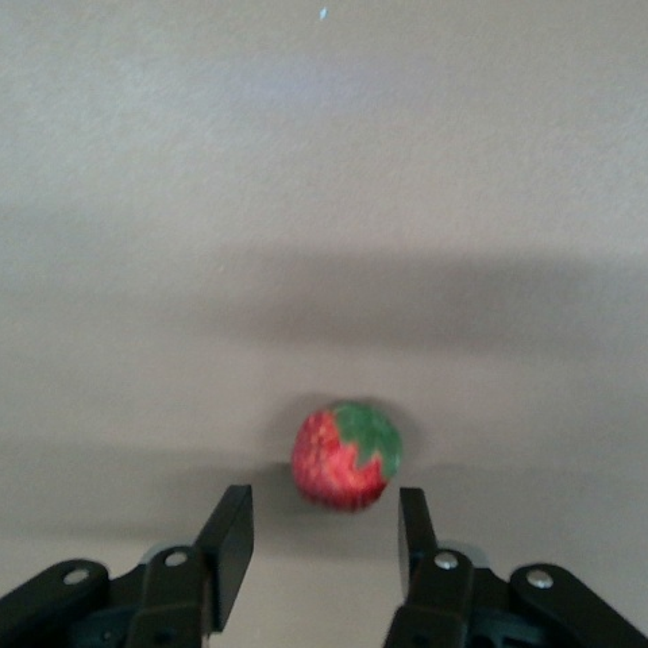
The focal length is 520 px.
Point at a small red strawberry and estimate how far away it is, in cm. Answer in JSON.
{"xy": [348, 444], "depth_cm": 15.7}
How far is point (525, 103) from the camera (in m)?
0.154
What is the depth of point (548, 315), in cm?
17.0
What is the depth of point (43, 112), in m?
0.148
